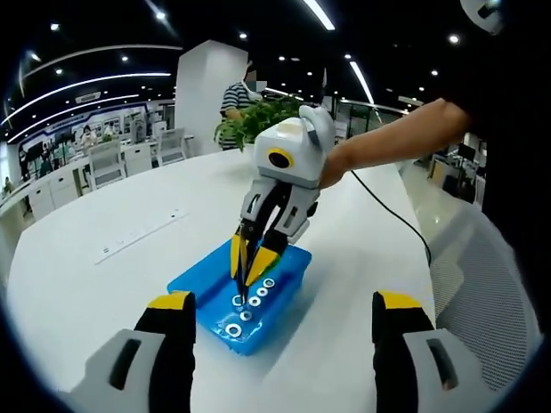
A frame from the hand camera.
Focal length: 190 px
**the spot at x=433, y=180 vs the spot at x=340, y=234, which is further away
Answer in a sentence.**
The spot at x=433, y=180 lies farther out.

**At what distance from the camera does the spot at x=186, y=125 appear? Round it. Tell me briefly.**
289 cm, roughly.

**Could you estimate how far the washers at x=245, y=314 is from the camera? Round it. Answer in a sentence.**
It's 21 cm away.

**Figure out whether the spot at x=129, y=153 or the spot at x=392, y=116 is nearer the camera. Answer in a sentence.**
The spot at x=129, y=153 is the nearer one.

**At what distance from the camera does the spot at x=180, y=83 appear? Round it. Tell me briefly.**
268 cm, roughly.

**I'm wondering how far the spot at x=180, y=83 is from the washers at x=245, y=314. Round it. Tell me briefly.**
About 394 cm.

